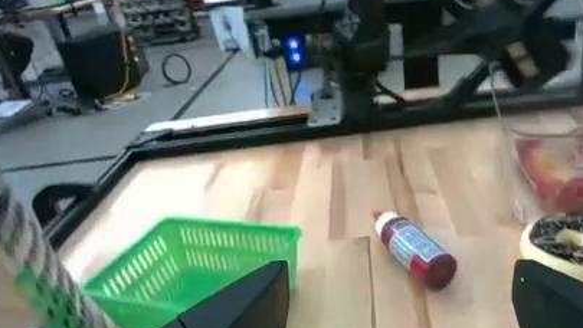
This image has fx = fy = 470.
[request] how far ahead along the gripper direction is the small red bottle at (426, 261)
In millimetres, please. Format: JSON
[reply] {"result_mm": 248}
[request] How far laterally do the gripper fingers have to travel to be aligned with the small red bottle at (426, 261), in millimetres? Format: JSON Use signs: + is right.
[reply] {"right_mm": 42}
